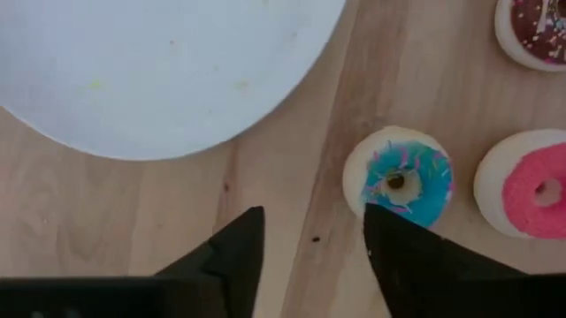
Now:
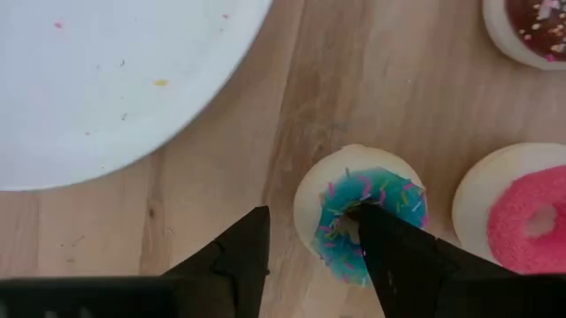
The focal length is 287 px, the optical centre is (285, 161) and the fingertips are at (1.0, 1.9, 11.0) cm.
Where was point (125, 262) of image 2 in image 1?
[201, 227]
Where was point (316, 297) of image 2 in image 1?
[357, 258]
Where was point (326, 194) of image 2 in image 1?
[371, 160]
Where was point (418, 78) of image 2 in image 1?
[444, 80]
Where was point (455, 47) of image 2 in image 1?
[473, 55]
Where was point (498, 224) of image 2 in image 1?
[511, 192]
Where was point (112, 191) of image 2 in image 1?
[196, 169]
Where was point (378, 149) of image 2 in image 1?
[413, 130]
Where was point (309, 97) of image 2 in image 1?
[355, 97]
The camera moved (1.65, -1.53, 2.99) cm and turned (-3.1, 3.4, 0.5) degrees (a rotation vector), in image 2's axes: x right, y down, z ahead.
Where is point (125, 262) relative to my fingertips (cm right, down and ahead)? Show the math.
Same point in image 1: (201, 227)
Lens distortion: small
Corrected for the turn = (201, 227) rotated by (3.1, -3.4, -0.5) degrees = (184, 213)
Disparity in x = 184 - 125 = 59 px
Pixels from centre = 184 - 285 = -101 px
Depth = (focal length * move right - pixels from centre * move ahead) / disparity = (287 * 1.65 - (-101) * 2.99) / 59 = (473.55 - (-301.99)) / 59 = 775.54 / 59 = 13.1 cm
Right of the camera = (x - centre x) * depth / focal length = (125 - 285) * 13.1 / 287 = -7.3 cm
Down from the camera = (y - centre y) * depth / focal length = (262 - 161) * 13.1 / 287 = 4.6 cm
Offset = (right, down, depth) - fingertips = (-7.3, 4.6, 13.1) - (1.0, 1.9, 11.0) = (-8.3, 2.7, 2.1) cm
Would the fingertips close on that exact spot? no
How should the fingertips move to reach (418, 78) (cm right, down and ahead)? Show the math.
Same point in image 1: (444, 80)
Lens distortion: small
Corrected for the turn = (444, 80) rotated by (3.1, -3.4, -0.5) degrees = (424, 64)
Disparity in y = 64 - 78 = -14 px
Pixels from centre = 64 - 161 = -97 px
Depth = (focal length * move down - pixels from centre * move ahead) / disparity = (287 * (-1.53) - (-97) * 2.99) / (-14) = (-439.11 - (-290.03)) / (-14) = -149.08 / (-14) = 10.6 cm
Right of the camera = (x - centre x) * depth / focal length = (418 - 285) * 10.6 / 287 = 4.9 cm
Down from the camera = (y - centre y) * depth / focal length = (78 - 161) * 10.6 / 287 = -3.1 cm
Offset = (right, down, depth) - fingertips = (4.9, -3.1, 10.6) - (1.0, 1.9, 11.0) = (3.9, -5.0, -0.4) cm
Would the fingertips close on that exact spot? no
